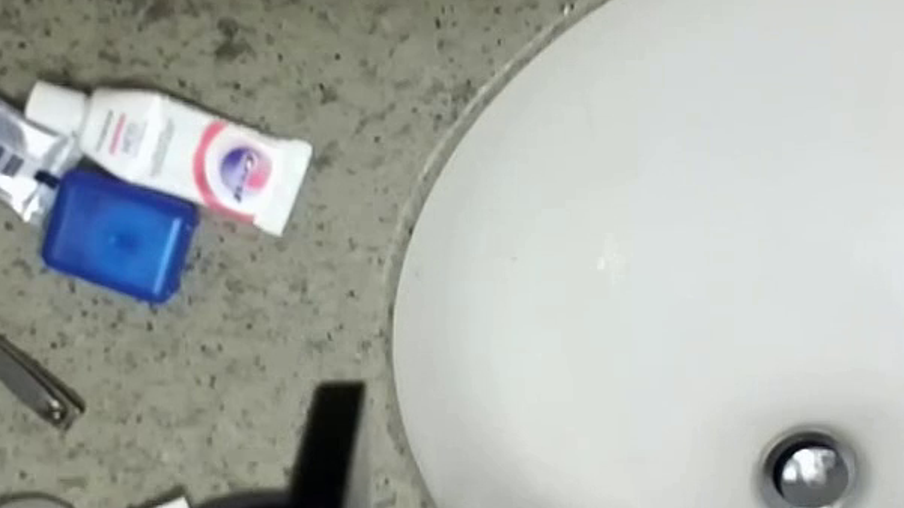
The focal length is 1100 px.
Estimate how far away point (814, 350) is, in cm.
44.5
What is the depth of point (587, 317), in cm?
44.6
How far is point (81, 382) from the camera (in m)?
0.440
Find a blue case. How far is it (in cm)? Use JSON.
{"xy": [121, 227], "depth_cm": 41.0}
